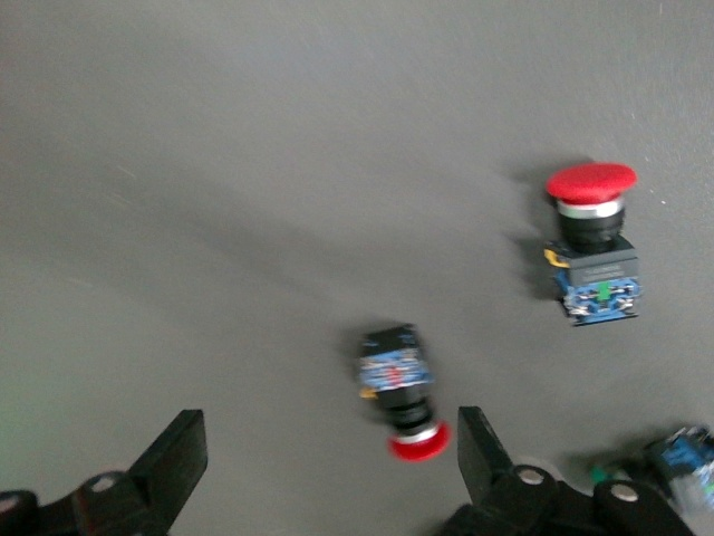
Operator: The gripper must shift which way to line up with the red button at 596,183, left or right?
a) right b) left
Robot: a) right
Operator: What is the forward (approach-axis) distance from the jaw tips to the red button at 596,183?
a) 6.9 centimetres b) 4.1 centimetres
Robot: b) 4.1 centimetres
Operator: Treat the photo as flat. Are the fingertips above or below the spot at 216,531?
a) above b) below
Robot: a) above
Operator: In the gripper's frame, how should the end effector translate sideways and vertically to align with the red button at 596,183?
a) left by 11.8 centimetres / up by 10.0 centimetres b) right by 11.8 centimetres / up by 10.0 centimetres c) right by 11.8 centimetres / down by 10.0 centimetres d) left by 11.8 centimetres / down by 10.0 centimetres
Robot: b) right by 11.8 centimetres / up by 10.0 centimetres
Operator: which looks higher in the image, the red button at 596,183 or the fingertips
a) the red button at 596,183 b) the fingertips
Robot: a) the red button at 596,183
